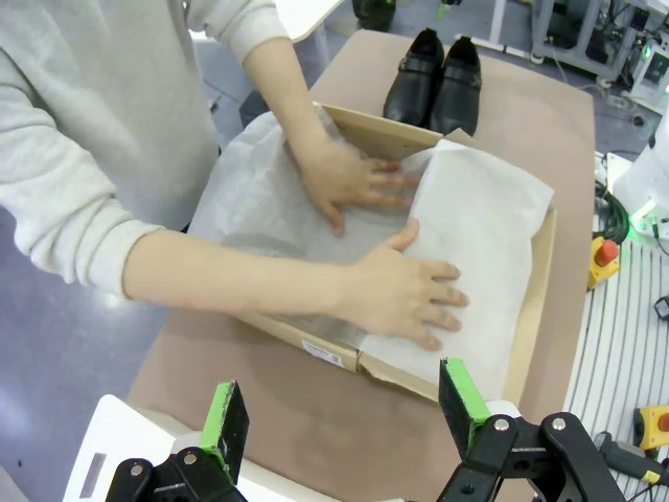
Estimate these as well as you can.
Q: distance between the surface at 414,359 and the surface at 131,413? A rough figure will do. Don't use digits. Three hundred twenty-eight millimetres
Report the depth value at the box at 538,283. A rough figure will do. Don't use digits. Four hundred forty-six millimetres
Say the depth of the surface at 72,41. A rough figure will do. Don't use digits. Two hundred ninety millimetres
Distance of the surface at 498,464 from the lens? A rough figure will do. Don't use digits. Eighty-one millimetres
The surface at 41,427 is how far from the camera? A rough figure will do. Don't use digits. One thousand three hundred thirty millimetres
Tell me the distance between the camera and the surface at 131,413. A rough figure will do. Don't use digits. Three hundred sixty-two millimetres
